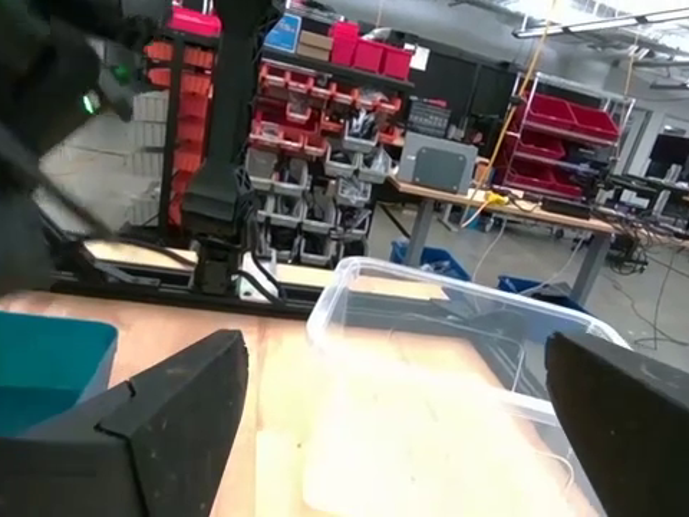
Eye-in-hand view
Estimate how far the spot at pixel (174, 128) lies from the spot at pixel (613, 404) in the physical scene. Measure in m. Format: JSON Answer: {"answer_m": 2.87}
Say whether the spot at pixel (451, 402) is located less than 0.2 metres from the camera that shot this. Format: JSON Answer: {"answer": false}
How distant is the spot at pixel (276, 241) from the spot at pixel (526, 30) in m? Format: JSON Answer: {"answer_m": 3.79}
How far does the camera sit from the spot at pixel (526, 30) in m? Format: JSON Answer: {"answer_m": 4.61}
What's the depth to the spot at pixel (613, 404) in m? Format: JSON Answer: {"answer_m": 0.08}
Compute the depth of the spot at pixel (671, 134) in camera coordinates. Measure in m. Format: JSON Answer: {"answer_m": 4.55}
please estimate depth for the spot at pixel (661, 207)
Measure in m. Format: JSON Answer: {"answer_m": 4.67}
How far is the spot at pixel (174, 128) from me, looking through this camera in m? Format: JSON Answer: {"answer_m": 2.66}
